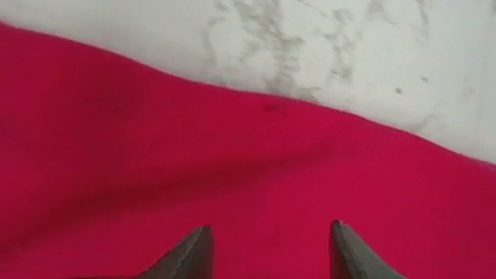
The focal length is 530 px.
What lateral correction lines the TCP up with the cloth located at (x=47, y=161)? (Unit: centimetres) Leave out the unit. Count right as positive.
-9.6
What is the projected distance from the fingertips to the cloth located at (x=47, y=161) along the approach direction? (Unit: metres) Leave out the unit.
0.067
